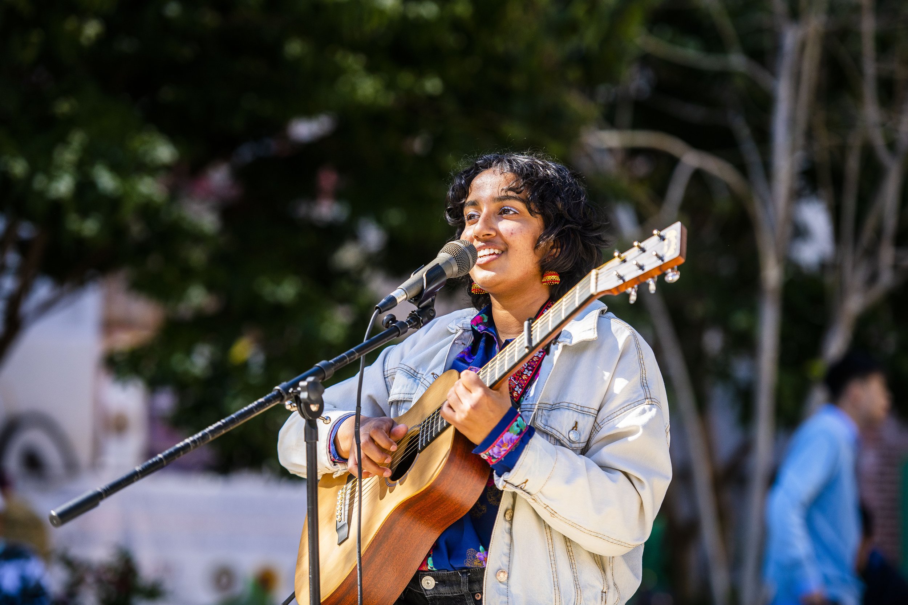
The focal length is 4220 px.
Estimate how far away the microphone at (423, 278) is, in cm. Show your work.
Edge pixels: (382, 313), (466, 240)
True size parallel to the image plane ~ 14.6 cm
Size in the image = sqrt((466 - 382)**2 + (313 - 240)**2) = 111 px
Depth = focal length * true size / size in the image = 4220 * 14.6 / 111 = 555.1 cm
